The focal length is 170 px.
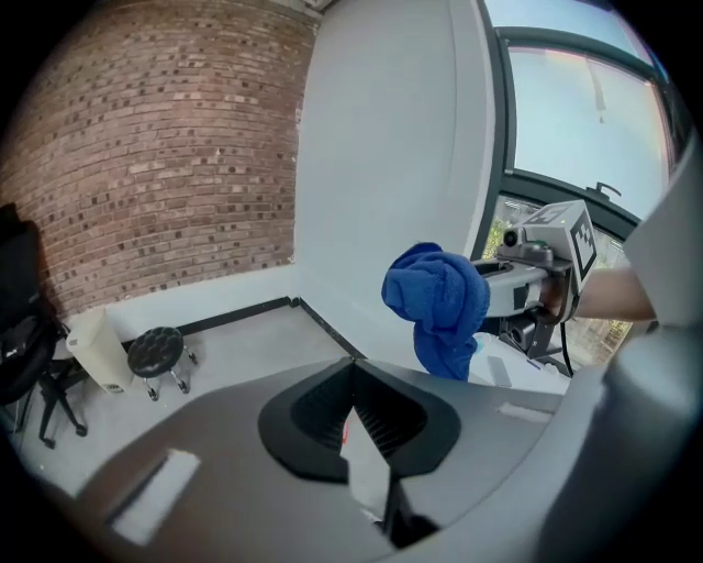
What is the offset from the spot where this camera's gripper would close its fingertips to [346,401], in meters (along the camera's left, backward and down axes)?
(0.011, 0.017, 0.027)

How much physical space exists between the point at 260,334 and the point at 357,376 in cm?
117.6

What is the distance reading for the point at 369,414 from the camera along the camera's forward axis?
8.5 cm

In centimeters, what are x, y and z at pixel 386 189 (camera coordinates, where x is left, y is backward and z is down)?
(-14.1, -60.3, -35.3)

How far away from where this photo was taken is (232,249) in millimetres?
986

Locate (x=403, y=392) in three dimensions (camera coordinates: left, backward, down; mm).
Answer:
(-24, -65, 52)

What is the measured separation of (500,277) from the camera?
106mm

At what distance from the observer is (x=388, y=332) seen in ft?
2.425

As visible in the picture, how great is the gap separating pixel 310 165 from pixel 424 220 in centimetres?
85.5

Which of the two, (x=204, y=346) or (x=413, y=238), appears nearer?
(x=413, y=238)

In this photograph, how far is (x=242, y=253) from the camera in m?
1.043

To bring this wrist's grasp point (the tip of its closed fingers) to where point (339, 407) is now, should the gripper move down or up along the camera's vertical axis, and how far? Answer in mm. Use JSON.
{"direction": "down", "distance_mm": 25}

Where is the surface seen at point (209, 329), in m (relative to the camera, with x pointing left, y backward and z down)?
(1.033, -0.967, 0.372)

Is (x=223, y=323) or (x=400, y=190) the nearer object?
(x=400, y=190)

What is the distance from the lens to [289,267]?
1.331 meters

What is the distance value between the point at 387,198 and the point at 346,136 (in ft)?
1.409

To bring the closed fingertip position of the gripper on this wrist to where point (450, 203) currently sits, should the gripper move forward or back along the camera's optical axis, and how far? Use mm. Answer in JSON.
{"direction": "forward", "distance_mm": 332}

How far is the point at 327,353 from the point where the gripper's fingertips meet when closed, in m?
0.975

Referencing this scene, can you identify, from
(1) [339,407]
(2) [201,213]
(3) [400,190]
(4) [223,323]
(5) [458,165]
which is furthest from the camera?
(4) [223,323]

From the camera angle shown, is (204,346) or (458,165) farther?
(204,346)

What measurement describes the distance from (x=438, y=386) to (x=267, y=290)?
54.01 inches

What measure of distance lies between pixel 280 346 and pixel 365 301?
63.1 cm

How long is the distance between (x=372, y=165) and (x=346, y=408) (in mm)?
776

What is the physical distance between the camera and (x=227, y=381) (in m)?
0.679

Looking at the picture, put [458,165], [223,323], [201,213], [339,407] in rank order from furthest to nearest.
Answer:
1. [223,323]
2. [201,213]
3. [458,165]
4. [339,407]

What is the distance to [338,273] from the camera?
0.931m

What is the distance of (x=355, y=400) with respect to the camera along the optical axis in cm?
9.8
